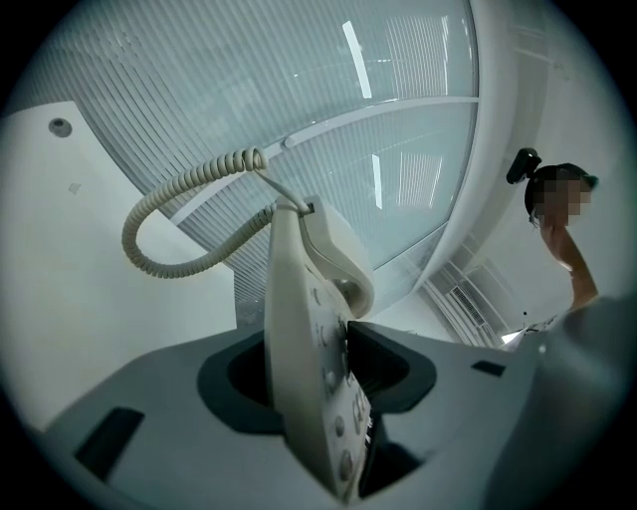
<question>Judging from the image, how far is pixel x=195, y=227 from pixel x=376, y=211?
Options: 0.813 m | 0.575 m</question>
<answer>0.813 m</answer>
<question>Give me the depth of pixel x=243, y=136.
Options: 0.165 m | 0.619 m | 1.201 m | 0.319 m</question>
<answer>0.319 m</answer>
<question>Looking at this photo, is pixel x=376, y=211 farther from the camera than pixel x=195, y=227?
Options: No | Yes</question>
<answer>Yes</answer>
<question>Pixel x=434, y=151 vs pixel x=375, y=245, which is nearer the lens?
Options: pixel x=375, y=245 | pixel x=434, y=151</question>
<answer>pixel x=434, y=151</answer>
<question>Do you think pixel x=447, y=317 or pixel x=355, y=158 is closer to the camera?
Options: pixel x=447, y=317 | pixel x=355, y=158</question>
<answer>pixel x=355, y=158</answer>
